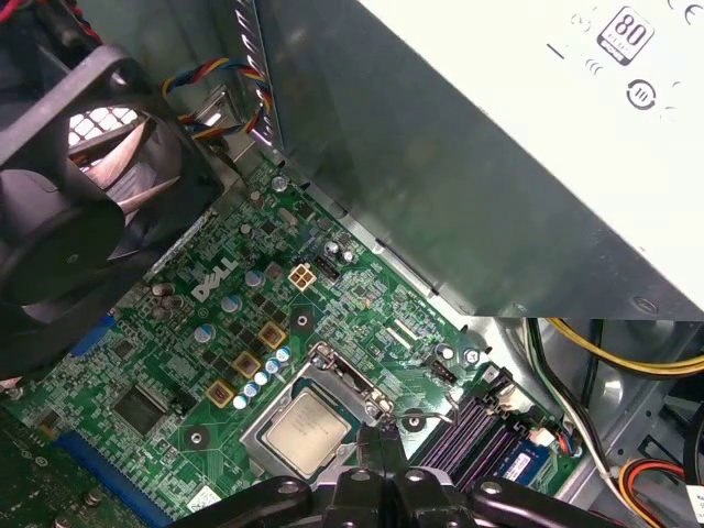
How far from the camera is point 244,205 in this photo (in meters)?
0.222

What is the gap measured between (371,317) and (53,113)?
0.547ft

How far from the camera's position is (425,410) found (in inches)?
8.66

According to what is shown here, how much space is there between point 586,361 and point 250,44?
0.751 ft

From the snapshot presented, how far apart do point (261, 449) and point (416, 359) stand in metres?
0.087

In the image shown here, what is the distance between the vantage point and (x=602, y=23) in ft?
0.296

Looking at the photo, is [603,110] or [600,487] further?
[600,487]

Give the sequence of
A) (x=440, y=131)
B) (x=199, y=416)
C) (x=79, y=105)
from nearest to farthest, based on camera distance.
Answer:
(x=79, y=105) < (x=440, y=131) < (x=199, y=416)

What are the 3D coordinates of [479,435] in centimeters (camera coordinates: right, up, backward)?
(6.3, -8.3, -21.7)

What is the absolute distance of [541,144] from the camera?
8.7cm

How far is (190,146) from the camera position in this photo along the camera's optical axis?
5.38 inches

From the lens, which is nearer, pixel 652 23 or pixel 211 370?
pixel 652 23

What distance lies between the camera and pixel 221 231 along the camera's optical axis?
220 mm

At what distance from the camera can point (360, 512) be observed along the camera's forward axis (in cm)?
8.9

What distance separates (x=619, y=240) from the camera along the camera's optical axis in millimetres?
87

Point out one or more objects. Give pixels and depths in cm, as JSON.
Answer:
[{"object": "green motherboard", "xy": [176, 364], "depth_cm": 21.1}, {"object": "cpu", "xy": [310, 431], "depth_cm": 20.9}]

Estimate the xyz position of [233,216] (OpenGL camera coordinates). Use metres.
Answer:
(-0.060, 0.027, -0.221)

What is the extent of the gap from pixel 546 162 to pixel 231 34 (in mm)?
113
